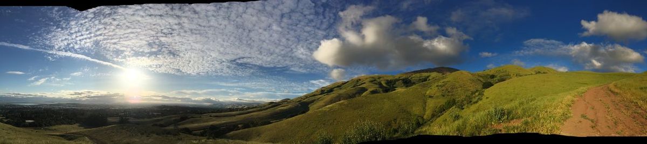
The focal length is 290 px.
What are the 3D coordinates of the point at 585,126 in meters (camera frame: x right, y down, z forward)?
(25.22, 5.22, 27.58)

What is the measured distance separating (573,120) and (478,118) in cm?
1694

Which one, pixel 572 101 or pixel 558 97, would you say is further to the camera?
pixel 558 97

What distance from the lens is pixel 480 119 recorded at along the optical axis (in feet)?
150

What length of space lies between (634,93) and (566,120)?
18593 millimetres

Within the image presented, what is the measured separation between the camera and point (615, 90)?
41.2 metres

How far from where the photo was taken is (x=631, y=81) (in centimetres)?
4553

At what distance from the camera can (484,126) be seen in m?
41.4

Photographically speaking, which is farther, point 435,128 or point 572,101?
point 435,128

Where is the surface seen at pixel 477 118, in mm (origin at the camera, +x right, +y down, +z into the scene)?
(25545, 7650, 47500)

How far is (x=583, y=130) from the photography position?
2675 cm

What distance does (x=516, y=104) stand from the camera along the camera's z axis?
51.4m

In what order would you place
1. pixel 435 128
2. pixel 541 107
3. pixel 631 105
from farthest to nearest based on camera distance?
pixel 435 128 → pixel 541 107 → pixel 631 105

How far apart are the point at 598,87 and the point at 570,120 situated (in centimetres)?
2431

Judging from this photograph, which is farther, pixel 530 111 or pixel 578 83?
pixel 578 83

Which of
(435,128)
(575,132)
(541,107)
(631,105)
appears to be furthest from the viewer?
(435,128)

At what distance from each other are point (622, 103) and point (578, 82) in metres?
52.1

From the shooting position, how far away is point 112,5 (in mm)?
3078

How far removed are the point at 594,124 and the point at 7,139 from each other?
119061mm

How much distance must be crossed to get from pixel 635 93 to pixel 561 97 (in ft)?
25.6

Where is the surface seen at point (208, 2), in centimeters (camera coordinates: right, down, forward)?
(-126, -75, 314)

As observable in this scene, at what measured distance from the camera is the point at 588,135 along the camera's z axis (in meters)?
26.2

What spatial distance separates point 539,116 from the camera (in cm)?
3516
